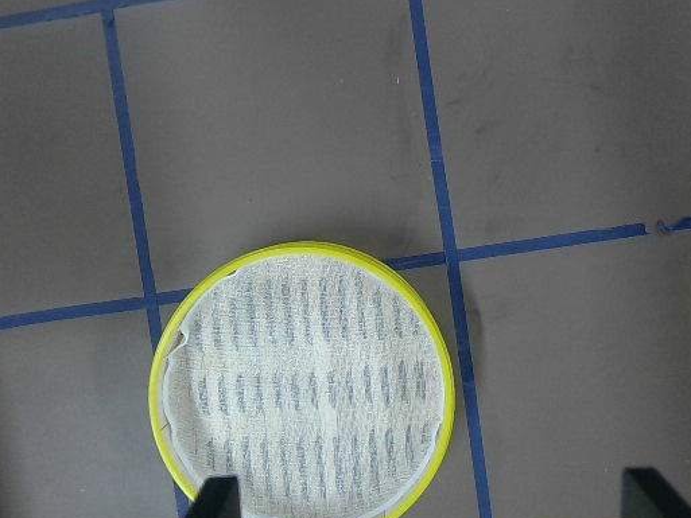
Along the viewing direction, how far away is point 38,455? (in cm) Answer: The camera is 53.2 cm from point 38,455.
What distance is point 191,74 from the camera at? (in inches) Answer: Looks like 19.8 in.
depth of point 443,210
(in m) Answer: About 0.491 m from the camera.
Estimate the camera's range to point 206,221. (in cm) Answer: 50.8 cm from the camera.
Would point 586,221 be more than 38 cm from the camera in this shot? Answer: yes
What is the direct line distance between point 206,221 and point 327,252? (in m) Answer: Just about 0.122 m.
